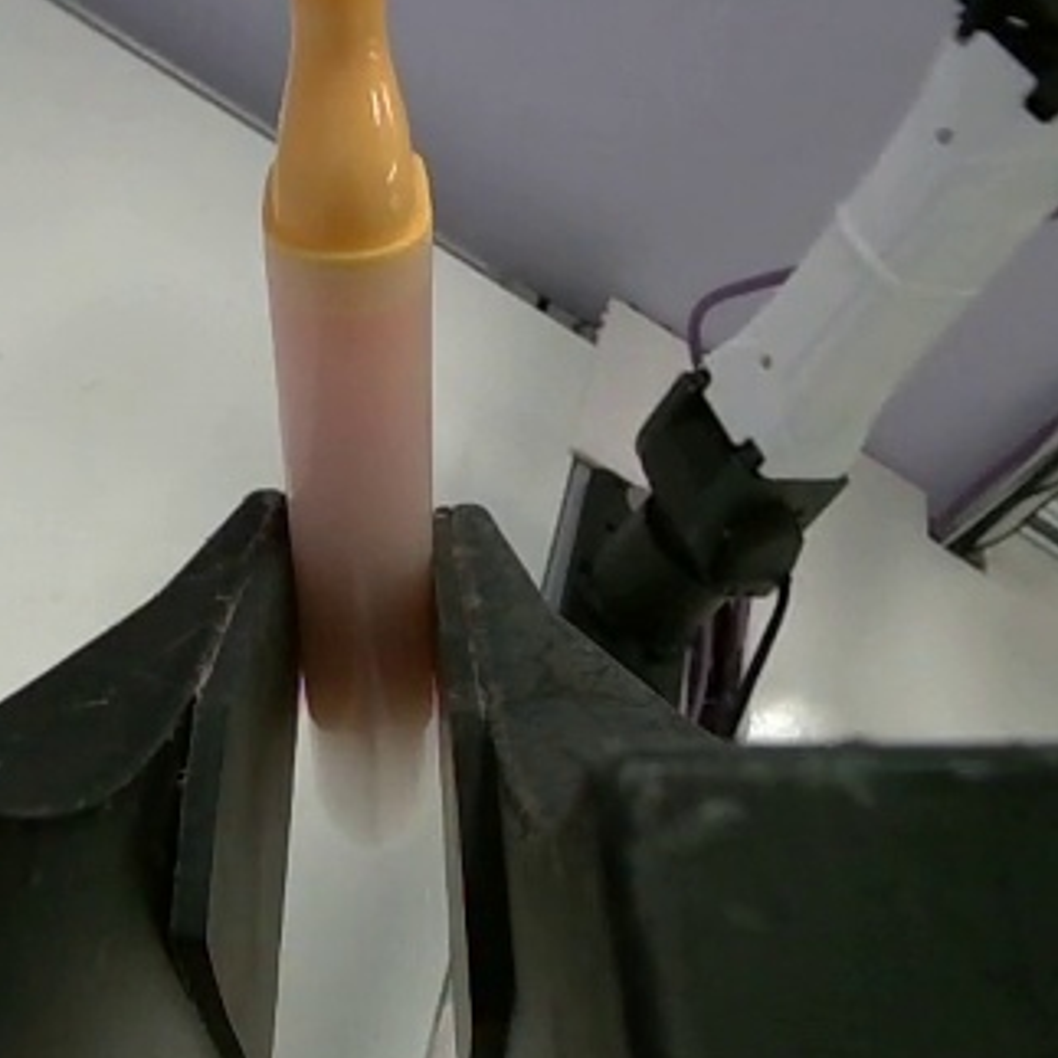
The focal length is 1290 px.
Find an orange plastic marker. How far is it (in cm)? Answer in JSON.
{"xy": [348, 198], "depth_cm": 10.3}
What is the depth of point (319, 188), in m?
0.103
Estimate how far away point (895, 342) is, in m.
0.509
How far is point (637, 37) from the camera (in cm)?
79.8
